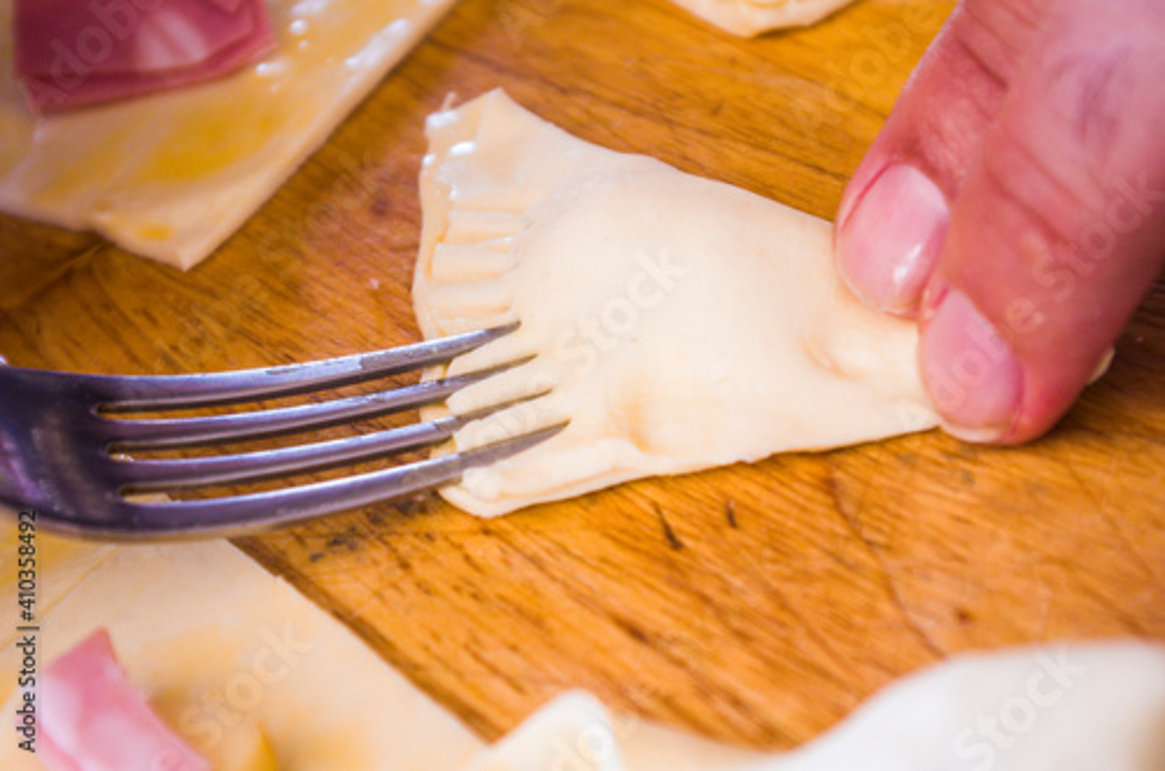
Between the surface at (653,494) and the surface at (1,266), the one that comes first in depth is the surface at (653,494).
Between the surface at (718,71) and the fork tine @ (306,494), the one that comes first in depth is the fork tine @ (306,494).
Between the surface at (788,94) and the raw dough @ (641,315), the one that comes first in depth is the raw dough @ (641,315).
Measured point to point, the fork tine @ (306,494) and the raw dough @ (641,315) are 36 mm apart.
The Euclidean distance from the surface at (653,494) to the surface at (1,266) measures 78 mm.
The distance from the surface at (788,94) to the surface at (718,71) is 9 mm.
